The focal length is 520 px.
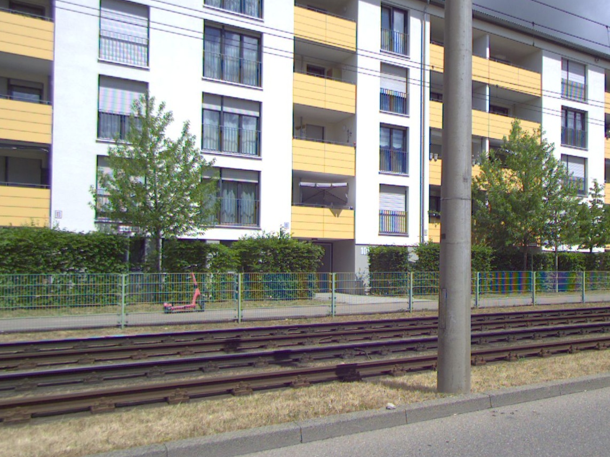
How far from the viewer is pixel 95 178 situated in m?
17.3

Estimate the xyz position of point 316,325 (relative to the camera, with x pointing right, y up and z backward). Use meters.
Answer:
(0.28, -2.16, -12.09)

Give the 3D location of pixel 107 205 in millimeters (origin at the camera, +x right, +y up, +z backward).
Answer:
(-6899, 745, -19500)

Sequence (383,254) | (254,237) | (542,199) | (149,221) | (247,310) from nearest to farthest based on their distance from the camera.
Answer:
(247,310)
(149,221)
(254,237)
(383,254)
(542,199)

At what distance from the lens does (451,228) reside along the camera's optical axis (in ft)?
17.9

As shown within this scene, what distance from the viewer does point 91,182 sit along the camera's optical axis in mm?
19204

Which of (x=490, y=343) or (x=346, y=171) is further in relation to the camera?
(x=346, y=171)

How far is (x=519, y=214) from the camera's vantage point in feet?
76.1

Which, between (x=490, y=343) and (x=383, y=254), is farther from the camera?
(x=383, y=254)

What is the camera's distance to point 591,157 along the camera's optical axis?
99.9ft

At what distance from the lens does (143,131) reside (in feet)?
56.0

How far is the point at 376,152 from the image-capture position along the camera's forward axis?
79.0ft

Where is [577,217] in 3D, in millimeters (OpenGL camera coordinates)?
(12610, 497, -23076)

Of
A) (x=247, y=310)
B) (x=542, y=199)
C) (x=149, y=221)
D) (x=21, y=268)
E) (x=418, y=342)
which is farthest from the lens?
(x=542, y=199)

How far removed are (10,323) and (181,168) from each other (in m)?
8.70

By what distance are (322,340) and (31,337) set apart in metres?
5.06

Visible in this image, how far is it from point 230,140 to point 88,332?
41.9 feet

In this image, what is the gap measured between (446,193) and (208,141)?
16.8 m

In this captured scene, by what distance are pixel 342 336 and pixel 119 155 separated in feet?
31.7

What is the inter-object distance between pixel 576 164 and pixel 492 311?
20.3m

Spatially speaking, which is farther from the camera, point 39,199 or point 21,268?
point 39,199

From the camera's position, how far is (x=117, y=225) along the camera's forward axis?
16.7 m

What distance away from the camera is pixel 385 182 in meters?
24.4
